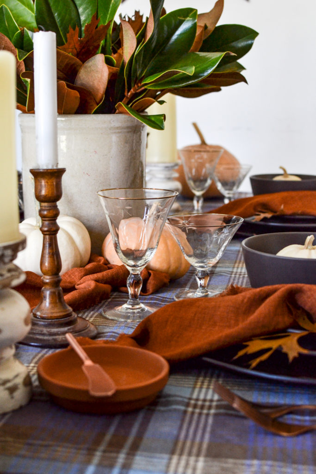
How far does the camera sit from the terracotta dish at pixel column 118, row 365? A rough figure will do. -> 78cm
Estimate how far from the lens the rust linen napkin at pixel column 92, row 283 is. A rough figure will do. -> 102cm
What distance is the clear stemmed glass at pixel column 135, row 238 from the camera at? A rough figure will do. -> 97cm
